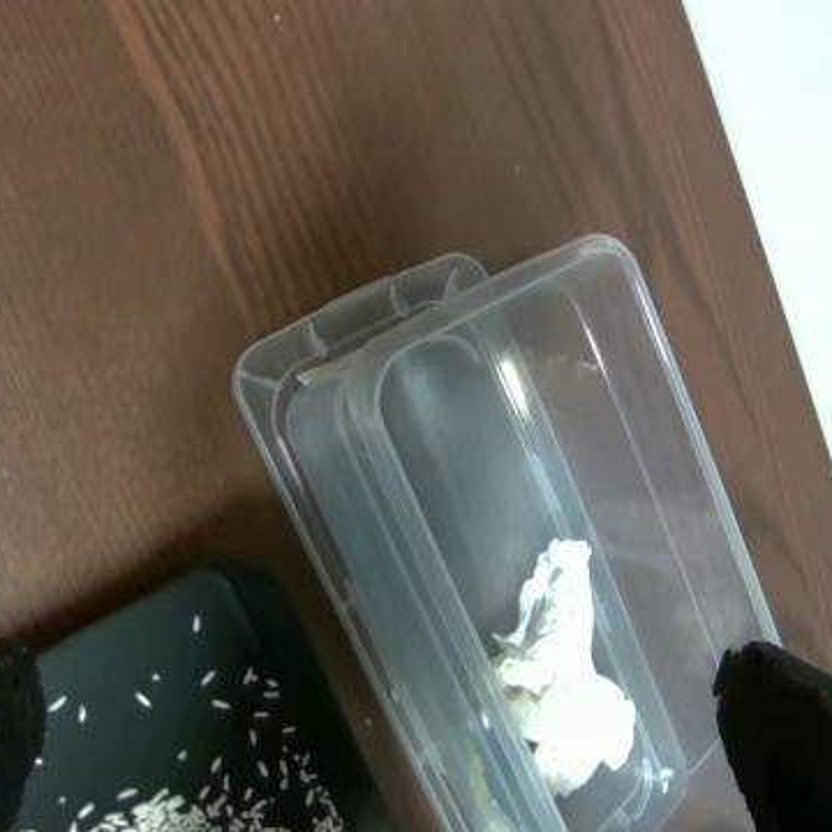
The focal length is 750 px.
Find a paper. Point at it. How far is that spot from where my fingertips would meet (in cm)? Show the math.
Where the fingertips would meet: at (372, 684), depth ≈ 9.5 cm
Paper: at (572, 671), depth ≈ 35.2 cm
Ahead = object depth - fingertip depth = 35.2 - 9.5 = 25.7 cm
Right of the fingertips ≈ 9.1 cm
Down from the fingertips ≈ 8.5 cm
Distance = √(ahead² + right² + down²) = √(25.7² + 9.1² + 8.5²) = 28.6 cm
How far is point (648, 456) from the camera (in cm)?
32.9
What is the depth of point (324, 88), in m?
0.349
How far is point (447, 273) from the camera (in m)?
0.372
